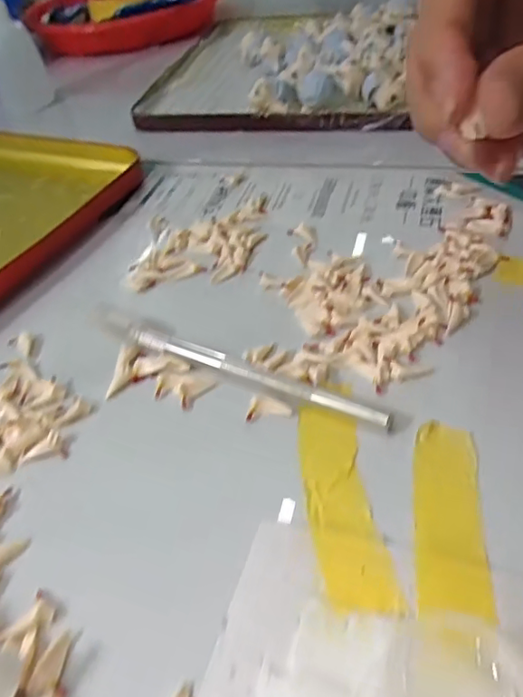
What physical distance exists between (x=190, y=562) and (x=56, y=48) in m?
0.588

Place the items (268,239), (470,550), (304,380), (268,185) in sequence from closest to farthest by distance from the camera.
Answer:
(470,550) → (304,380) → (268,239) → (268,185)

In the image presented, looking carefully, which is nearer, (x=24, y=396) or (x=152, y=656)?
(x=152, y=656)

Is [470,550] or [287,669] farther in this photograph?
[470,550]

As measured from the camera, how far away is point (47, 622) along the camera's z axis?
0.536ft

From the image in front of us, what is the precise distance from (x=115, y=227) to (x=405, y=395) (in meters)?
0.197

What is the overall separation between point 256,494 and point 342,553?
0.118 feet

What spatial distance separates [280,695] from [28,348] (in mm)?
179

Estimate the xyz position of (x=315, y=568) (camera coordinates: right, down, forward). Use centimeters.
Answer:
(1.6, 6.4, 16.7)

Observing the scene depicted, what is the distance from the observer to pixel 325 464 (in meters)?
0.196

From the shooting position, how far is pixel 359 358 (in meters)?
0.227

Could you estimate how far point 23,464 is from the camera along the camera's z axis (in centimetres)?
20.7

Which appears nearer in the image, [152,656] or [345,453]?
[152,656]

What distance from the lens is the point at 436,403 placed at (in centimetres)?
21.3

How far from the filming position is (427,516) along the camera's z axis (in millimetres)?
178

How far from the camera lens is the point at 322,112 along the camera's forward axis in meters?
0.390

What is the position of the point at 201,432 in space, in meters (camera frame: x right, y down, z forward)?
(-0.022, 0.031, 0.214)

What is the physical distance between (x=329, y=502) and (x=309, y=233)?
15.9cm

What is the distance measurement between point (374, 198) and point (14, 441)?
226mm

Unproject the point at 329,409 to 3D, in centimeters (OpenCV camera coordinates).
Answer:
(2.5, 2.2, 21.0)

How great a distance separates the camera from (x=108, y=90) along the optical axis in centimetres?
52.5

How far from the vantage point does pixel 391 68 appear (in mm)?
417

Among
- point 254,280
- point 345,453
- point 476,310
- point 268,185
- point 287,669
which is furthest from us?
point 268,185
